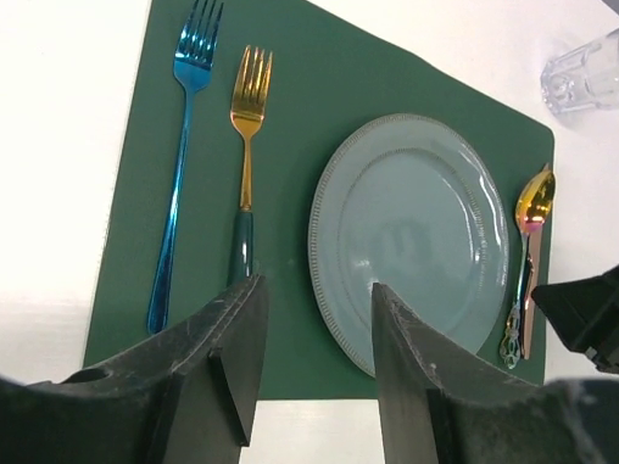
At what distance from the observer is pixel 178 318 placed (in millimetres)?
301

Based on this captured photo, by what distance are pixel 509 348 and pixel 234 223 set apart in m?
0.31

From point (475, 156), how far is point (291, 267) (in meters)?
0.21

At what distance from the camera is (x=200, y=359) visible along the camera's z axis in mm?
84

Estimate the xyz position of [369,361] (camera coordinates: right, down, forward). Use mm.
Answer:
(45, 97, 356)

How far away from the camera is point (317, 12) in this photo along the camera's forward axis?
373mm

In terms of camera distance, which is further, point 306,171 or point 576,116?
point 576,116

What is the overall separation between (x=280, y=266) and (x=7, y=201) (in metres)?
0.17

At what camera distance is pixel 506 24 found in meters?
0.50

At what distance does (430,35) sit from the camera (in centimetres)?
43.9

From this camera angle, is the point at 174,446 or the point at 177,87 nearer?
the point at 174,446

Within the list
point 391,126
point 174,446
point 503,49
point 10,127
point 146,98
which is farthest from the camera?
point 503,49

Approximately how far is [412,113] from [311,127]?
0.11 m

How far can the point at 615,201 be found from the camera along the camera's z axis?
608 mm

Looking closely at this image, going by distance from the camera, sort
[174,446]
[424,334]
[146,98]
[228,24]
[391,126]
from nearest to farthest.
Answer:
[174,446] → [424,334] → [146,98] → [228,24] → [391,126]

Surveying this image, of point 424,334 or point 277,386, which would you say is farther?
point 277,386

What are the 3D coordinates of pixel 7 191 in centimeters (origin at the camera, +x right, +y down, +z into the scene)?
(-16.0, -2.1, 26.0)

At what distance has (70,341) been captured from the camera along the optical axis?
270 mm

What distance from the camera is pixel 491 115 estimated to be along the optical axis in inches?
18.79

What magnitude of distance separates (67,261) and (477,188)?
1.104 ft

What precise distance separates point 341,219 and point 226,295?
23.8 cm

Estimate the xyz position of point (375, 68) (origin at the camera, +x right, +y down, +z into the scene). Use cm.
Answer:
(5.6, -13.8, 40.1)

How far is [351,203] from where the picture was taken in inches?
14.39
